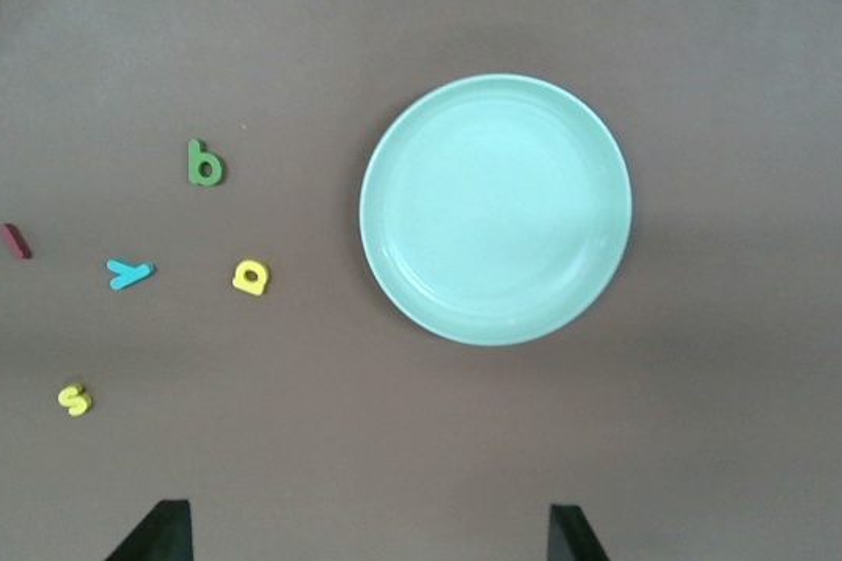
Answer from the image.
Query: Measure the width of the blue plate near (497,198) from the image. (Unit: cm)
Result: Probably around 19.6 centimetres.
